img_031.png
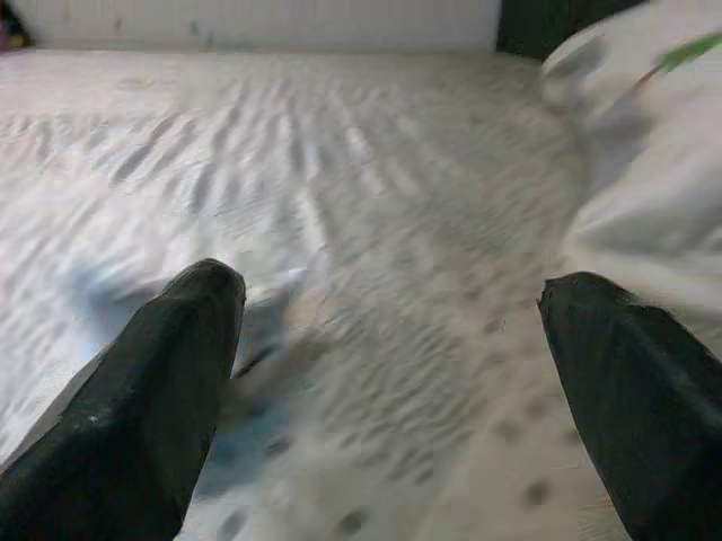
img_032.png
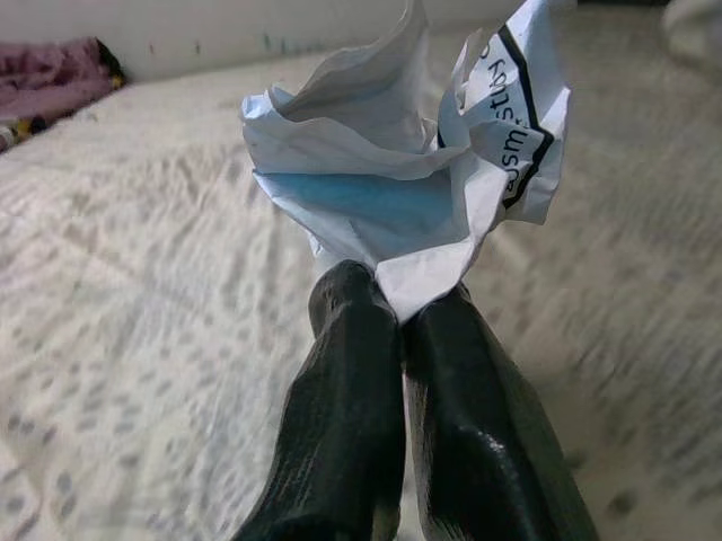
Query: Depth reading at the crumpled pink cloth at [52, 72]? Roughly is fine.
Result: 1.14 m
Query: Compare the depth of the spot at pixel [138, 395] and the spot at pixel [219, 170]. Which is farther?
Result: the spot at pixel [219, 170]
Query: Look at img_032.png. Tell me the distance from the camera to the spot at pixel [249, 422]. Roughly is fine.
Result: 0.19 m
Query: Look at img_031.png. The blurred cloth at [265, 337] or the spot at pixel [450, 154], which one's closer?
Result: the blurred cloth at [265, 337]
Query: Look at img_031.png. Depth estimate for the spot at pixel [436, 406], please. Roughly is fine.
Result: 0.16 m
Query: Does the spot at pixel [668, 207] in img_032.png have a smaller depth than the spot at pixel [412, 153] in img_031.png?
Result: yes
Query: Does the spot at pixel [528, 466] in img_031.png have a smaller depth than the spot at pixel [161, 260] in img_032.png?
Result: yes
